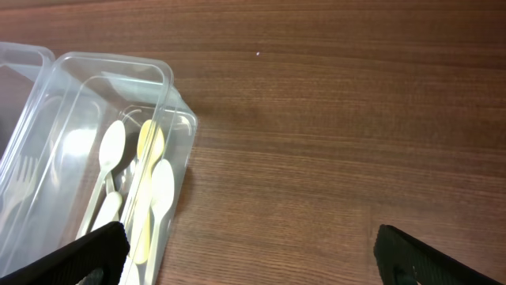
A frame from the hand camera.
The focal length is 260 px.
From the end effector fingertips to the spoon near (x=113, y=141) it is 268 mm.
The gripper is lined up with the container near (x=103, y=88) once it moves 173 mm to the left and 4 mm up.
The along-axis distance from the fingertips to the fork near (x=20, y=189) works out to 134 mm.
The lateral offset of the fork near (x=20, y=189) from the gripper fingertips is 228 mm to the left.
The fingertips would draw even with the container near (x=103, y=88) after a forward move of 222 mm.
